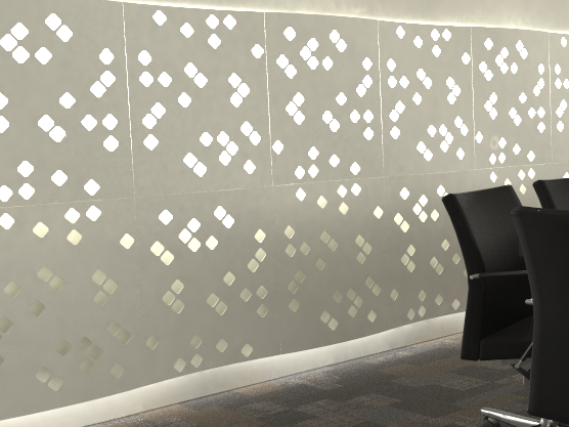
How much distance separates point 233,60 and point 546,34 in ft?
6.31

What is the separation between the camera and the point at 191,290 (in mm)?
3230

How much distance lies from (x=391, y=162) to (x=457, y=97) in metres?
0.52

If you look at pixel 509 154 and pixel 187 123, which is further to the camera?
pixel 509 154

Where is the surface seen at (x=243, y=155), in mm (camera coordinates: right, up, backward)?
(-153, 215, -3344)

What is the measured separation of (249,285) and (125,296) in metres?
0.52

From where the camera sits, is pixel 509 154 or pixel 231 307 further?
pixel 509 154

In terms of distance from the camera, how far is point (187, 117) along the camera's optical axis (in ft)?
10.5

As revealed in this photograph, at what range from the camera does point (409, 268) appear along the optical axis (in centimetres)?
402

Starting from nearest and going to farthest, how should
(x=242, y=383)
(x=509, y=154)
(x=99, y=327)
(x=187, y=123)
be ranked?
(x=99, y=327)
(x=187, y=123)
(x=242, y=383)
(x=509, y=154)

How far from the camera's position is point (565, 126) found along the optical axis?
462 centimetres

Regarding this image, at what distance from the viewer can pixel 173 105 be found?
10.4 feet

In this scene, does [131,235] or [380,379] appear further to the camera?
[380,379]

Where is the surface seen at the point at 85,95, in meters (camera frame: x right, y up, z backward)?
(-0.65, 0.38, -2.95)

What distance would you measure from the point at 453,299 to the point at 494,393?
975 mm

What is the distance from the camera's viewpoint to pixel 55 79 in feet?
9.45

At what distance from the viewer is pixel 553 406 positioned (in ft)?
6.13

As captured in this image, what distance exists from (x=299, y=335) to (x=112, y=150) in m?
1.05

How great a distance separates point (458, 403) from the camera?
3.09 meters

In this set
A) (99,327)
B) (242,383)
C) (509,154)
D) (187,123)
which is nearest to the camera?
(99,327)

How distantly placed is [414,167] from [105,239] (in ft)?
4.88

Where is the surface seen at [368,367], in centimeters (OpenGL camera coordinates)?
(34, -62, -366)

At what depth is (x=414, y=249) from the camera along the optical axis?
3952 millimetres
